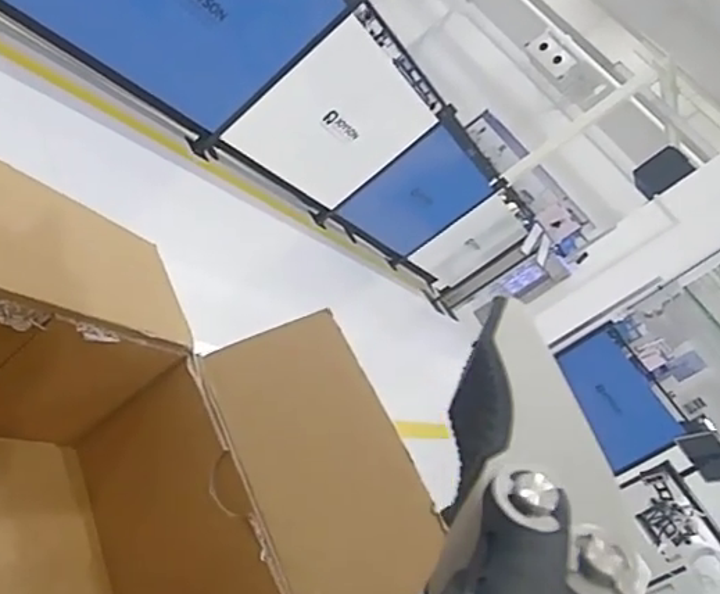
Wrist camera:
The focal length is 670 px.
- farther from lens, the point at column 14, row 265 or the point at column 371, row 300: The point at column 371, row 300
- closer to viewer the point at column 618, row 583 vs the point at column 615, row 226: The point at column 618, row 583
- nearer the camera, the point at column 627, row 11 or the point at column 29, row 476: The point at column 29, row 476
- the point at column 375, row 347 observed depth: 13 feet
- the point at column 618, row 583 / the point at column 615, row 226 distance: 21 feet
